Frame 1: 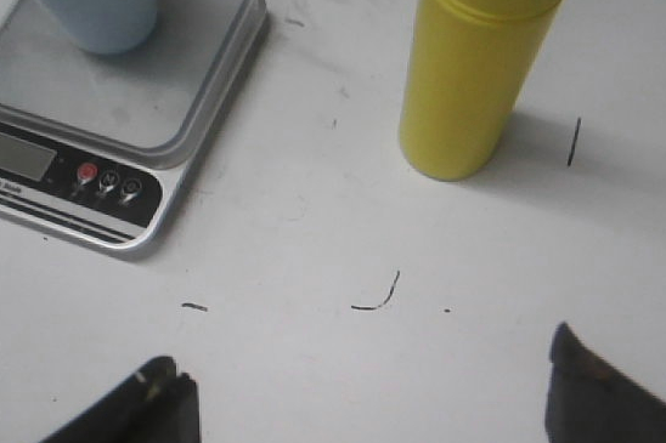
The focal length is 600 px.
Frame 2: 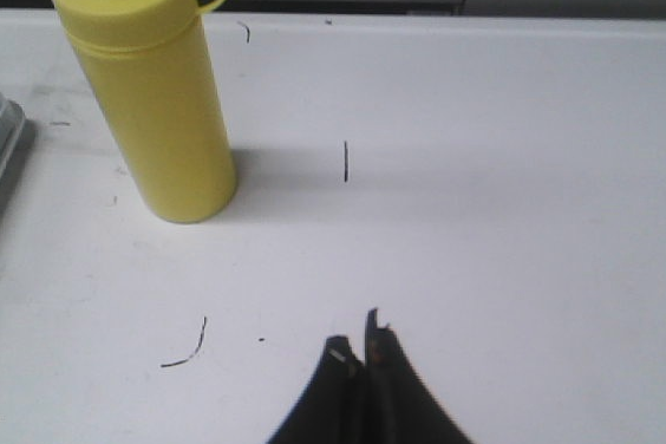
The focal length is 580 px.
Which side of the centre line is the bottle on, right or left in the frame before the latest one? right
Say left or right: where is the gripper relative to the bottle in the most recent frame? right
